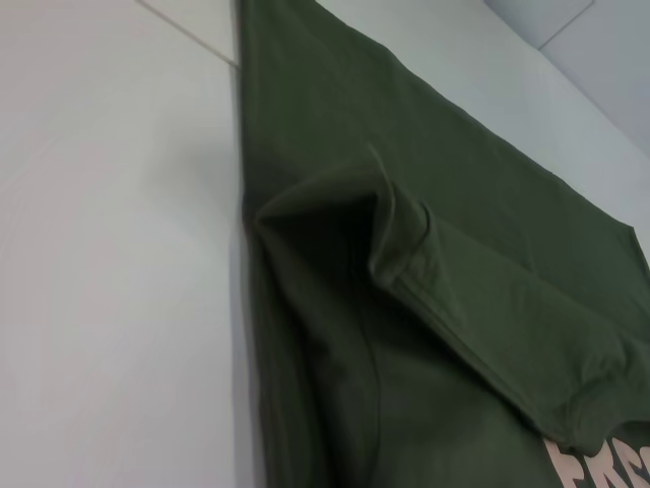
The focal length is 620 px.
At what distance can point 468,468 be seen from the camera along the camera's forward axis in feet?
0.859

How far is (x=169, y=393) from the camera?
0.629 ft

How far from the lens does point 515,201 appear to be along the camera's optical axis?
499mm

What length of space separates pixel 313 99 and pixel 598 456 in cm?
26.3

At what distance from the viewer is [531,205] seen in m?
0.520

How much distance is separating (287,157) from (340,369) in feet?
0.387

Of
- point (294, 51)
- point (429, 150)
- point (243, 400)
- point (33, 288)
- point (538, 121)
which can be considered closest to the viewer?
point (33, 288)

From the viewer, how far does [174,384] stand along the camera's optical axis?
0.195 metres

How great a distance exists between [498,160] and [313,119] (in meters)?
0.240

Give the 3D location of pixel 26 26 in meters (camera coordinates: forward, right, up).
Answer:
(0.241, -0.112, 0.085)

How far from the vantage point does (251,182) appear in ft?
0.916

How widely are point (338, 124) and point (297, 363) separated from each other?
0.176 m

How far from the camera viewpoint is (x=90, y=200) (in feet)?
0.702

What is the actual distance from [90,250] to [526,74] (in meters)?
0.734

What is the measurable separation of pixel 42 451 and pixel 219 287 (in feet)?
0.292

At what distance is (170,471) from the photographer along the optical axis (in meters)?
0.178

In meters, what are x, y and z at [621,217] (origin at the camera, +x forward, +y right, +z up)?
(0.731, 0.354, 0.036)

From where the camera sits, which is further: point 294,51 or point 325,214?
point 294,51

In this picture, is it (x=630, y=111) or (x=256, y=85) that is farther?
(x=630, y=111)

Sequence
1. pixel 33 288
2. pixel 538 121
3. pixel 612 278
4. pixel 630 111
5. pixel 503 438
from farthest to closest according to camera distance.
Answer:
1. pixel 630 111
2. pixel 538 121
3. pixel 612 278
4. pixel 503 438
5. pixel 33 288

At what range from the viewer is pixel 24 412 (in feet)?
0.526

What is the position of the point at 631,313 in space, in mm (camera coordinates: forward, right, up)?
(541, 271, -57)

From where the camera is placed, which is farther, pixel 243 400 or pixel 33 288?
pixel 243 400
